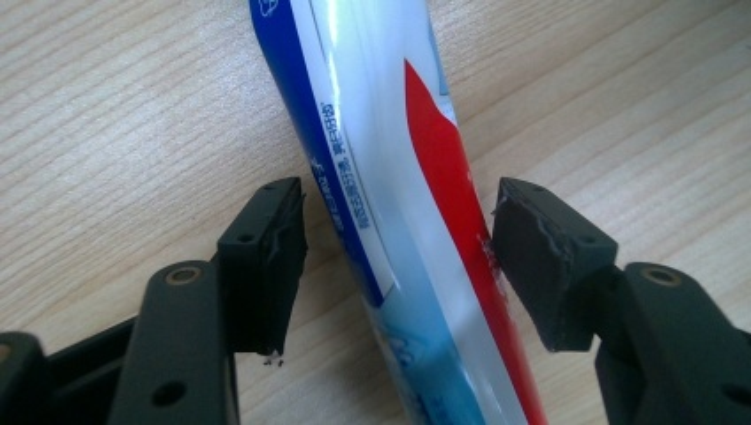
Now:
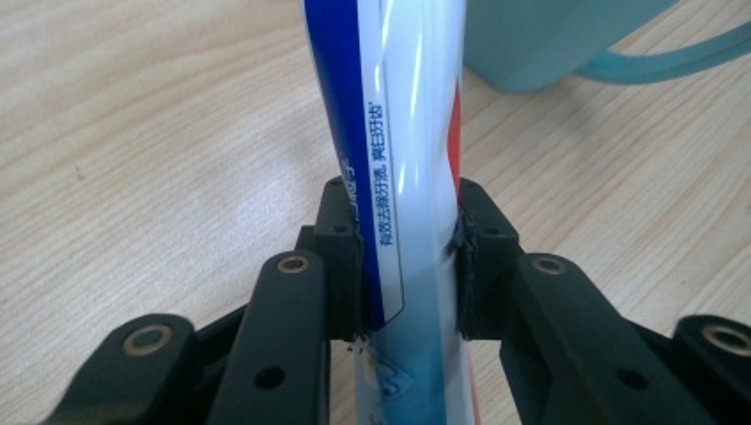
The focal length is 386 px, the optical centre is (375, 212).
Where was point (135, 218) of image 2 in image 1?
[57, 138]
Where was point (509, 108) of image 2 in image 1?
[686, 17]
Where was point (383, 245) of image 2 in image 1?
moved
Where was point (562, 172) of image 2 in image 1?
[728, 141]
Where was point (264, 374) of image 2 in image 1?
on the gripper
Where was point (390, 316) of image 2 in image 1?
moved
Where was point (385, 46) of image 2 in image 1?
moved
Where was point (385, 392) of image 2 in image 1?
on the gripper
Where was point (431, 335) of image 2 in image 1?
moved
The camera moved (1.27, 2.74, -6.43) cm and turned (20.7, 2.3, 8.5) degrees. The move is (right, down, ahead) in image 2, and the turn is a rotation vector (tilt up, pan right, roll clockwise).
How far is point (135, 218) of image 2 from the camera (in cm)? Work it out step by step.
In image 1: (57, 138)
Lens distortion: small
Without the rotation = (57, 138) rotated by (-20.7, -2.3, -8.5) degrees = (26, 331)
Parallax in y = 331 - 218 = 113 px
Pixels from centre = 331 - 212 = 119 px
Depth = (focal length × move down - pixels from centre × move ahead) / parallax = (386 × 2.74 - 119 × (-6.43)) / 113 = (1057.64 - (-765.17)) / 113 = 1822.81 / 113 = 16.1 cm
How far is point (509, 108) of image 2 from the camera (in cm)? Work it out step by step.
In image 1: (686, 17)
Lens distortion: small
Without the rotation = (686, 17) rotated by (-20.7, -2.3, -8.5) degrees = (609, 138)
Parallax in x = 609 - 509 = 100 px
Pixels from centre = 609 - 375 = 234 px
Depth = (focal length × move right - pixels from centre × move ahead) / parallax = (386 × 1.27 - 234 × (-6.43)) / 100 = (490.22 - (-1504.62)) / 100 = 1994.84 / 100 = 19.9 cm
